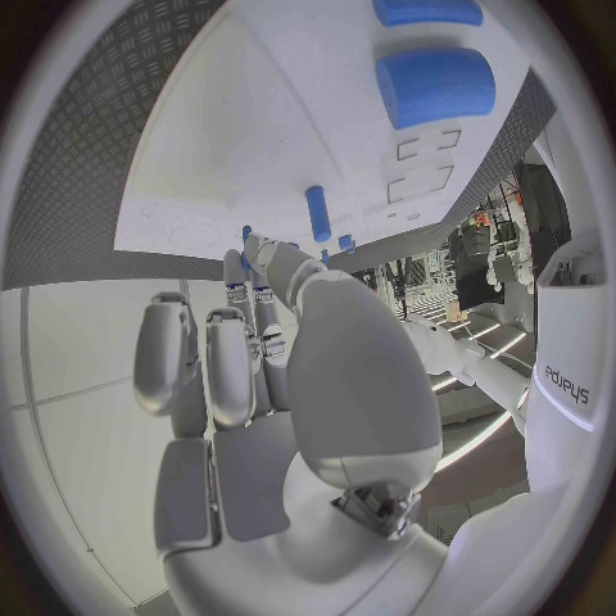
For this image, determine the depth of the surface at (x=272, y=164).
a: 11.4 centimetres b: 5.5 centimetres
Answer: a
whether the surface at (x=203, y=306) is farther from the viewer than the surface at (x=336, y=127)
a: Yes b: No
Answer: a
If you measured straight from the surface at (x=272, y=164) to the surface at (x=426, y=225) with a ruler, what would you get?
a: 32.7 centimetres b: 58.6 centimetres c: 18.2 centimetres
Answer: a
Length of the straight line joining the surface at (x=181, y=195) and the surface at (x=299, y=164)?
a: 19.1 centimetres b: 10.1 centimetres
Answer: b
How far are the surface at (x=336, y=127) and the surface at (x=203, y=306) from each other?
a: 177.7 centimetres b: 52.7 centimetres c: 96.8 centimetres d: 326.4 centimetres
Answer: c
